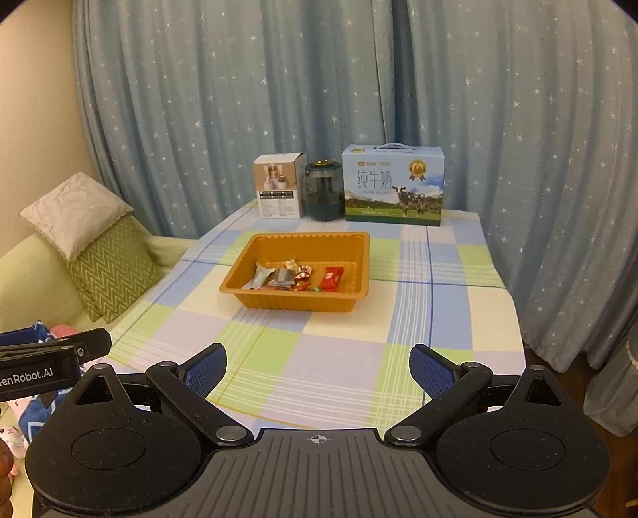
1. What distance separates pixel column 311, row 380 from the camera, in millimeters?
427 millimeters from the camera.
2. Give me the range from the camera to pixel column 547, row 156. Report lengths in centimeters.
71.5 centimeters from the camera.
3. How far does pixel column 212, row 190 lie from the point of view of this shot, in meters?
Looks like 1.178 meters.
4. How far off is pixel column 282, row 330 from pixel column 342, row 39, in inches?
It's about 32.5 inches.
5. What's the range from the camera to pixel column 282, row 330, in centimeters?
52.2 centimeters from the camera.
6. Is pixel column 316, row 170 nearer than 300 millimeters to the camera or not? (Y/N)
N
